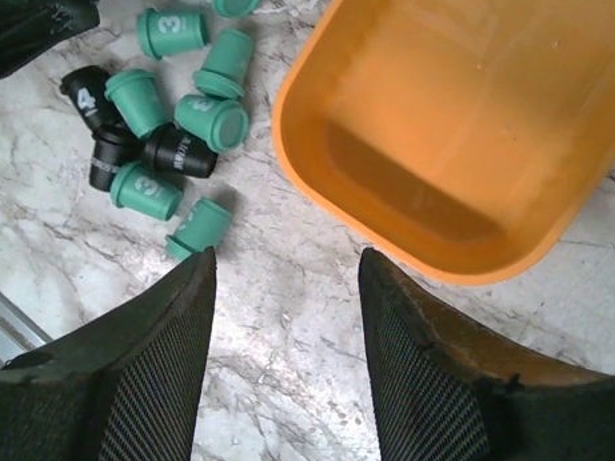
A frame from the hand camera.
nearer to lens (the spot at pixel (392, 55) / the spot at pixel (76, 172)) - the spot at pixel (392, 55)
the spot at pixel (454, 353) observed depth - 8 centimeters
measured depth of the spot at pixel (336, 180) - 33 centimeters
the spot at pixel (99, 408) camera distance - 6 centimeters
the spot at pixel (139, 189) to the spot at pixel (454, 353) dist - 31 centimeters
